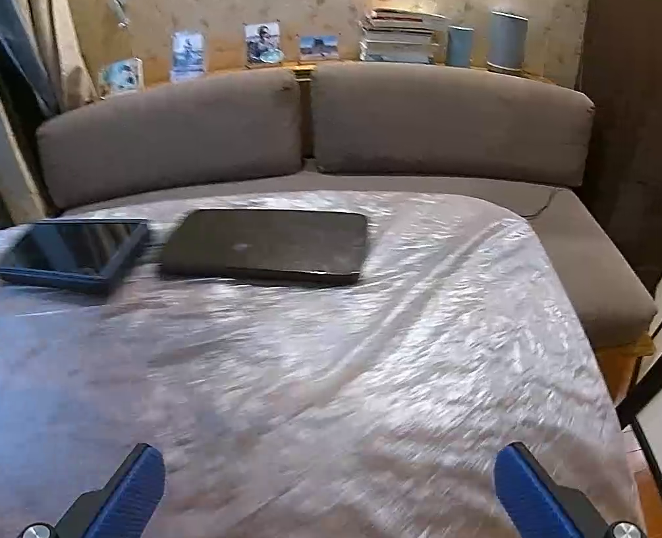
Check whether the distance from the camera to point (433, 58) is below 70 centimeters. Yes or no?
No.
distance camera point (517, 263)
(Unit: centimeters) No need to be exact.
26 centimeters.
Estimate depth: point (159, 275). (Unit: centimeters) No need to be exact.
26 centimeters.
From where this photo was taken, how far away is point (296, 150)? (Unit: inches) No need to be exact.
49 inches.
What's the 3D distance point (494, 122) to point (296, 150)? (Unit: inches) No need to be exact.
25 inches.
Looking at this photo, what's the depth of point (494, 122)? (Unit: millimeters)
1147 millimeters.
